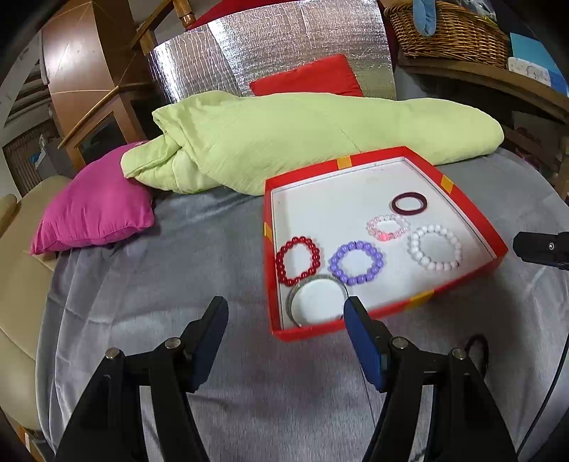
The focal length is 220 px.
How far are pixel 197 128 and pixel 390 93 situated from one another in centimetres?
86.4

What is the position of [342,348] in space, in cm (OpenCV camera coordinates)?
(5.2, 9.4, 17.5)

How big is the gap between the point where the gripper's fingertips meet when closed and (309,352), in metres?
0.086

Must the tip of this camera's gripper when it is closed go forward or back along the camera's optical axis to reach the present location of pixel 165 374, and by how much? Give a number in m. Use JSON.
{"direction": "back", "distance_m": 0.074}

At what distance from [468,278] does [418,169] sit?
22.2cm

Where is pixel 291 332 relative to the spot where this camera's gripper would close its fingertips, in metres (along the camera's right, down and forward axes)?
(0.007, 0.042, 0.047)

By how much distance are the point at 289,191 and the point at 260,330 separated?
0.240 metres

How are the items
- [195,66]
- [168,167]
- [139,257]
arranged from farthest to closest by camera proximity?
[195,66] > [139,257] > [168,167]

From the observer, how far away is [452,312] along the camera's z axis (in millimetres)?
156

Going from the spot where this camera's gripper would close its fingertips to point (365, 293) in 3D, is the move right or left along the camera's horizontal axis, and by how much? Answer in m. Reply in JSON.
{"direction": "right", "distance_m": 0.081}

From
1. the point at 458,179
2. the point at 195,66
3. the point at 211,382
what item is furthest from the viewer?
the point at 195,66

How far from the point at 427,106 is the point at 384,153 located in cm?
21.4

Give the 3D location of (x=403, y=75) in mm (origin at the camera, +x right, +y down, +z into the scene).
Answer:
(564, -801, 684)

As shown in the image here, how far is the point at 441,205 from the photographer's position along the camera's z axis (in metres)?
0.242

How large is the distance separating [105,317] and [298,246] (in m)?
0.371

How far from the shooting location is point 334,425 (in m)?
0.125

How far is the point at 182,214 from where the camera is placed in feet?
1.430

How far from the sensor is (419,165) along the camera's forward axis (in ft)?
0.981

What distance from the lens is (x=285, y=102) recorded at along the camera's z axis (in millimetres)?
328

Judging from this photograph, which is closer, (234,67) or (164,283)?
(164,283)

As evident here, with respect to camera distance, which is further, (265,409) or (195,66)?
(195,66)

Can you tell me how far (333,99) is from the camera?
0.331 metres

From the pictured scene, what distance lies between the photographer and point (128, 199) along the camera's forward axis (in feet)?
1.196

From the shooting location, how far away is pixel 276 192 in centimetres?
37.5

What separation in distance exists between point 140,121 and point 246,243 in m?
0.773

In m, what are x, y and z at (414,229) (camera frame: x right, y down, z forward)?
(0.160, -0.018, 0.232)
